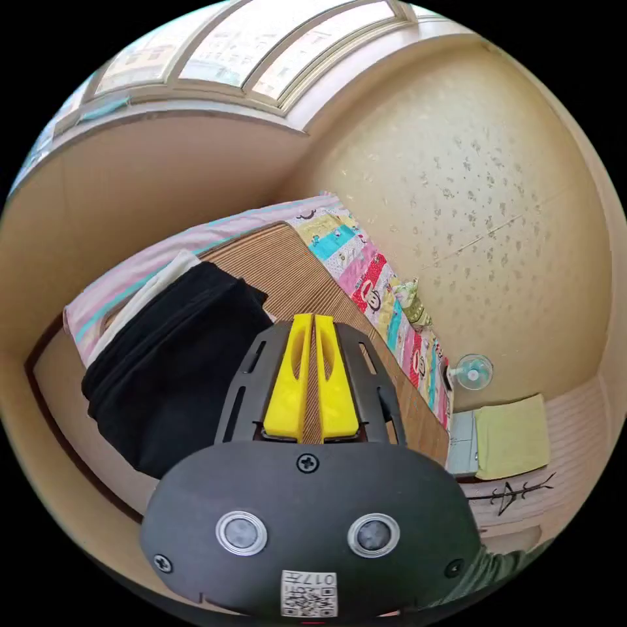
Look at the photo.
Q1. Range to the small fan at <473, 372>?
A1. I'd estimate 1.8 m.

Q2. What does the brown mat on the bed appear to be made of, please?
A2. Bamboo or a similar woven material

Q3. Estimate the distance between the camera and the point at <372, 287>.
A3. 1.7 m, roughly.

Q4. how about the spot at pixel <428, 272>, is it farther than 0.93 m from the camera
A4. Yes.

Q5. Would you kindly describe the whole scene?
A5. A dark gripper with yellow fingers reaches over a bed covered by a brown slatted mat and colourful patterned bedding, with a pile of black fabric on the left. Windows run along the top of the view, and the wall on the right has a patch of floral pattern. A small fan, a yellowish cloth over a pale piece of furniture and a dark stand-like object are on the right side.

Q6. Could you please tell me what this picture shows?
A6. It is a fisheye view of a bedroom, with a gripper in front of a bed that has dark folded fabric lying on it.

